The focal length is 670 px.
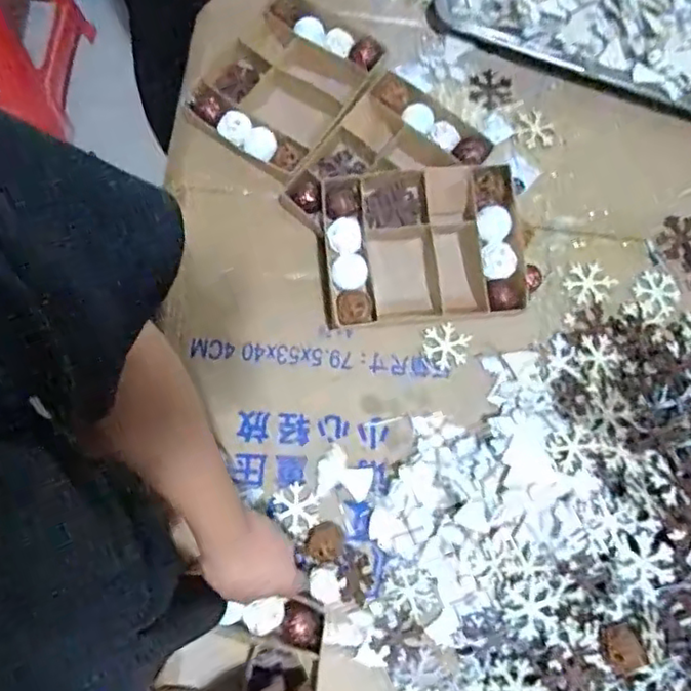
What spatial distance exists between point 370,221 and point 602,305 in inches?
11.33

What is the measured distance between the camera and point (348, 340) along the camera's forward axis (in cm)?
77.5

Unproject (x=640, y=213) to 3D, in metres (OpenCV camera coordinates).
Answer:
(0.344, -0.155, 0.829)

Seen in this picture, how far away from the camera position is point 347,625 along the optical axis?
69.5cm

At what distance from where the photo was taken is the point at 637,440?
735mm

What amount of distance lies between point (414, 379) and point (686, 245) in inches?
14.06

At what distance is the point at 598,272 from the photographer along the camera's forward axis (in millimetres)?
810

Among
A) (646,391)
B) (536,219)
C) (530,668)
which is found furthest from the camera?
(536,219)

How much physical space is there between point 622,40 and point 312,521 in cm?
65.9

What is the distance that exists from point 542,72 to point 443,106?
5.59 inches

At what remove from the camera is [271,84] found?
0.81 meters

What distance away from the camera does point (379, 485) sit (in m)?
0.73

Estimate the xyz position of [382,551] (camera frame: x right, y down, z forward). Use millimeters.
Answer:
(37, 219, 712)

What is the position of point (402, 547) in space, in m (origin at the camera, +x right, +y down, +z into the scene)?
(0.057, 0.215, 0.711)

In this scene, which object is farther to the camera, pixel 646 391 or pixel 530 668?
pixel 646 391

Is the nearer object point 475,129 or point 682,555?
point 682,555

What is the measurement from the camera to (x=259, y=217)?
790 mm

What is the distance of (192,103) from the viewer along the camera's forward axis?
785mm

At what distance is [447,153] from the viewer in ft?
2.62

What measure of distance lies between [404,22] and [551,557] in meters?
0.67

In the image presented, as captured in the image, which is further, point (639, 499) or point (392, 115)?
point (392, 115)

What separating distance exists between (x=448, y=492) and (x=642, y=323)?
300 mm

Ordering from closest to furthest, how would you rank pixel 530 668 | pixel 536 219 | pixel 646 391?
pixel 530 668, pixel 646 391, pixel 536 219
